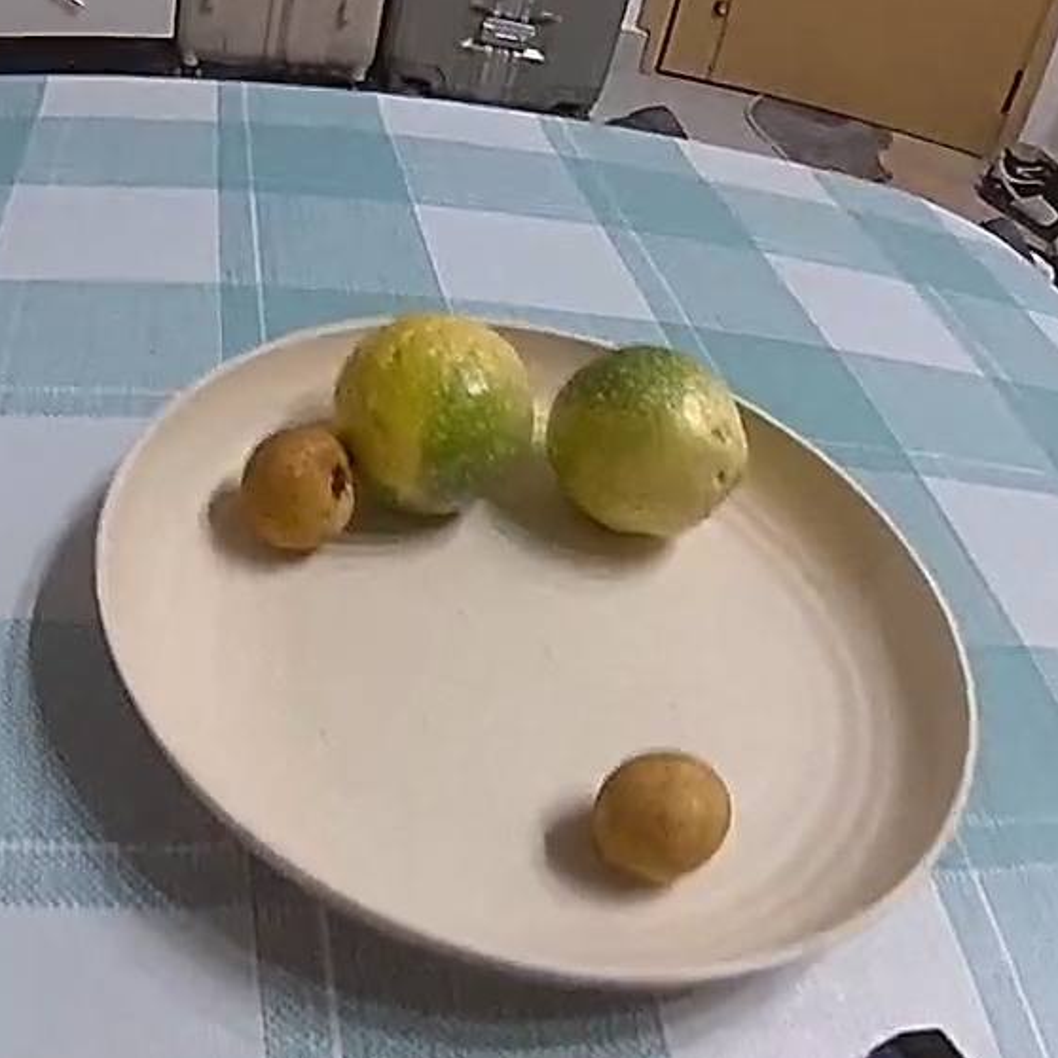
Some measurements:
Compare the cream plate located at column 412, row 710 with the small yellow fruit located at column 666, row 812: which one is closer to the camera? The small yellow fruit
Would a 10 mm slot accommodate the small yellow fruit located at column 666, row 812 widthwise? Return a boolean. False
